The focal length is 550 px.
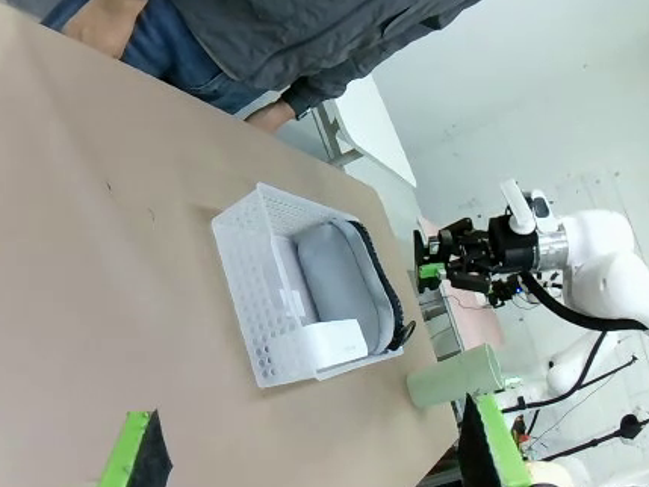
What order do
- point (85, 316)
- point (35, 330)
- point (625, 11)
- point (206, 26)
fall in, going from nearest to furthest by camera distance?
point (35, 330), point (85, 316), point (206, 26), point (625, 11)

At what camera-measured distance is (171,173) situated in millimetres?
565

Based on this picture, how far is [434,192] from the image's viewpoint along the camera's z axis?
3.532m

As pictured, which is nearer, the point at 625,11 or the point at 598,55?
the point at 625,11

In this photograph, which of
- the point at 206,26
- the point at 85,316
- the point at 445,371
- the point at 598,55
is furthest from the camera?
the point at 598,55

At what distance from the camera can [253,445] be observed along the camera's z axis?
50.9 centimetres

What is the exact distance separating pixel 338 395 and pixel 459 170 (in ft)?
9.737

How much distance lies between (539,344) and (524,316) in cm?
19.0

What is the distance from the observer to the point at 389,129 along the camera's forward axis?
2048 millimetres

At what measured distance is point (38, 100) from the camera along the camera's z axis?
422 mm

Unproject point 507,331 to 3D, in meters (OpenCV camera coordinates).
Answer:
(1.110, 0.526, 3.166)

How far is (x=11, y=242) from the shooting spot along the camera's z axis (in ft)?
1.144

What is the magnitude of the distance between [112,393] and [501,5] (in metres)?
2.695

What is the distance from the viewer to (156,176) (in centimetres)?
54.1

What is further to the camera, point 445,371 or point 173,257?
point 445,371

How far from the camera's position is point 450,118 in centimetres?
335.9

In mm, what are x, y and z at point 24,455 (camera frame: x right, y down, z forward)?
(-187, 136, 293)

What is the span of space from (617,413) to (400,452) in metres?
2.577

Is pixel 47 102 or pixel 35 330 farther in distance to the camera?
pixel 47 102

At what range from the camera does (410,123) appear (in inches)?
131.20

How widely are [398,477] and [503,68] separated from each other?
8.977 ft

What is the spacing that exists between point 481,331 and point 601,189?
4.337ft

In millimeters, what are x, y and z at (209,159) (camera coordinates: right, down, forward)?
(-138, -102, 650)
